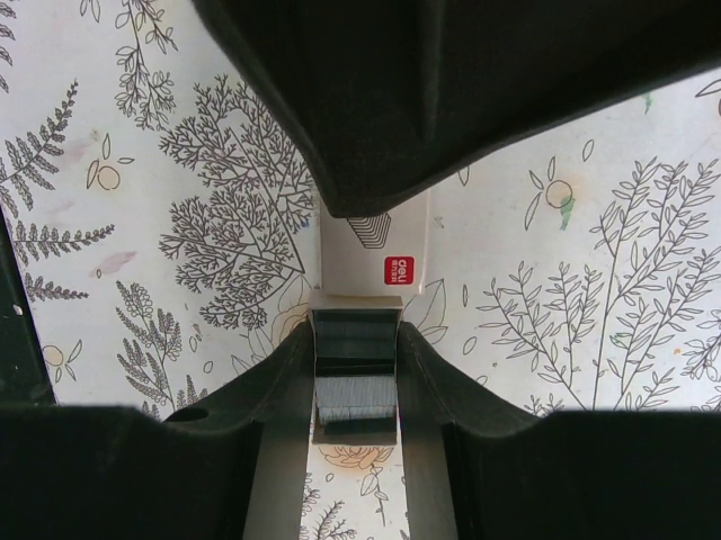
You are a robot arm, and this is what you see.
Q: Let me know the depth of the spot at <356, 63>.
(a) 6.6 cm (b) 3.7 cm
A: (a) 6.6 cm
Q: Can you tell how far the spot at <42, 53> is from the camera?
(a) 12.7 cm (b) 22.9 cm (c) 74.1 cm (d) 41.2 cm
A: (a) 12.7 cm
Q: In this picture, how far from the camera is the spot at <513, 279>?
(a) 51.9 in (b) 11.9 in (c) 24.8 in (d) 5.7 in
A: (d) 5.7 in
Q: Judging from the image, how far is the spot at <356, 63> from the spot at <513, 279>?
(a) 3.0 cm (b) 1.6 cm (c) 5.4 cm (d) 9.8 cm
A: (d) 9.8 cm
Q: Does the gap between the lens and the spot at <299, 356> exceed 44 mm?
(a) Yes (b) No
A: (a) Yes
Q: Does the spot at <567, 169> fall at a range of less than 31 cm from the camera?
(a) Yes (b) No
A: (a) Yes
